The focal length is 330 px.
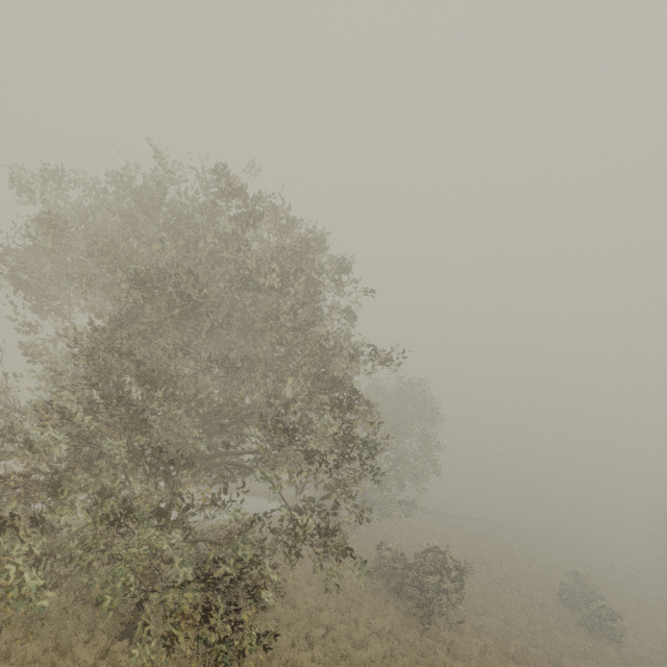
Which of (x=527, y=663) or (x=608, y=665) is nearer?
(x=527, y=663)

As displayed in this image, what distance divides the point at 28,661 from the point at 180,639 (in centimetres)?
512

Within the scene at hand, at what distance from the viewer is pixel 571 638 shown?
20.3 metres

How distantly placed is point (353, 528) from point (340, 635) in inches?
563

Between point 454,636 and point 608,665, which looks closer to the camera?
point 454,636

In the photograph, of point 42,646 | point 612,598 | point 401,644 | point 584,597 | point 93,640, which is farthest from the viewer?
point 612,598

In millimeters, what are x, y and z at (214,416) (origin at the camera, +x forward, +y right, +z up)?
(11352, -4062, -2820)

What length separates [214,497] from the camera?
9.09m

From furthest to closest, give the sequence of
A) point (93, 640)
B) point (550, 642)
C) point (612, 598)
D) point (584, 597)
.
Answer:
point (612, 598) > point (584, 597) > point (550, 642) > point (93, 640)

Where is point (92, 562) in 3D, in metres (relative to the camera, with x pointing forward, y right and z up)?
(9.48, -6.86, -6.51)

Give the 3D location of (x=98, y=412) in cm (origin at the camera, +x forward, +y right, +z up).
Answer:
(836, -589, -197)

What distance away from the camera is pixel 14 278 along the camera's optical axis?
1079 cm

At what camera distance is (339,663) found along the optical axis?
12117 mm

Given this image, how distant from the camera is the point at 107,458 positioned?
9.19 m

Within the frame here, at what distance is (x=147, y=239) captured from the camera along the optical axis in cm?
1069

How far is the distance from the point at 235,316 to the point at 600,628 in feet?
99.2

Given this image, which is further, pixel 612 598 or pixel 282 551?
pixel 612 598

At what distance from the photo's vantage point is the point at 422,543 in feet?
102

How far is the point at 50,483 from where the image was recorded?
24.3 feet

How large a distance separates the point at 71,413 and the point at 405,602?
19890 mm
